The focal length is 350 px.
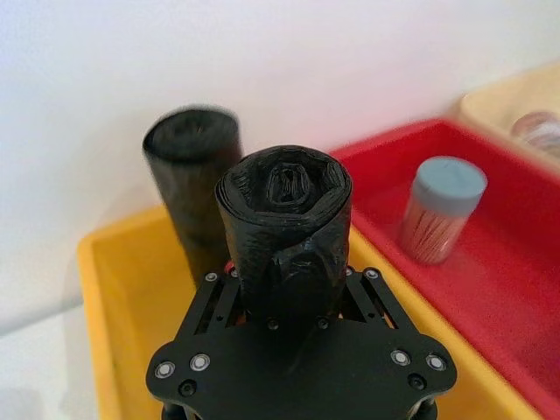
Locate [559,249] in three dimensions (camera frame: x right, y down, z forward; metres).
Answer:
(0.240, 0.033, 0.292)

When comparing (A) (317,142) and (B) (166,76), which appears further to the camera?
(A) (317,142)

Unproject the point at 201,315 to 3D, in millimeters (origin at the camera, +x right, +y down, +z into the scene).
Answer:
(-30, 40, 134)

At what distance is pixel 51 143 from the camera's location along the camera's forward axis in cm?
20.0

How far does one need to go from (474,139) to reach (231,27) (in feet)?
0.835

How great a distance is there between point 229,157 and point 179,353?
92 millimetres

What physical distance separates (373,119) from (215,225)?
0.219 m

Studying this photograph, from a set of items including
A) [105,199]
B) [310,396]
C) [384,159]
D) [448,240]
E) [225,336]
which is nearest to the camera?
[310,396]

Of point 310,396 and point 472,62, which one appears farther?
point 472,62

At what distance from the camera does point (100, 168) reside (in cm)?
22.4

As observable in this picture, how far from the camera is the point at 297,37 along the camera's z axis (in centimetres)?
24.8

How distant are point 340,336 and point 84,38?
0.192m

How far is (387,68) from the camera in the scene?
31.0cm

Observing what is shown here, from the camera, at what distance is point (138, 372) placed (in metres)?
0.211

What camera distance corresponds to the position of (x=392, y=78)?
0.319 m

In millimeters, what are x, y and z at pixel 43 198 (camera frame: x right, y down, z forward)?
(-150, -8, 217)

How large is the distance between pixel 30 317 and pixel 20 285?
3.3 cm

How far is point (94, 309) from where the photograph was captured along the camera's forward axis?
18.9cm

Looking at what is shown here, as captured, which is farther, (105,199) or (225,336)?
(105,199)

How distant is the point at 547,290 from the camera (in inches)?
11.38

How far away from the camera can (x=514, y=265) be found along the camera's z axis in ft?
1.011

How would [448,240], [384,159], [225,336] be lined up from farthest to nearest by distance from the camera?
[384,159]
[448,240]
[225,336]

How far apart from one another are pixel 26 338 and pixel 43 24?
0.721 feet
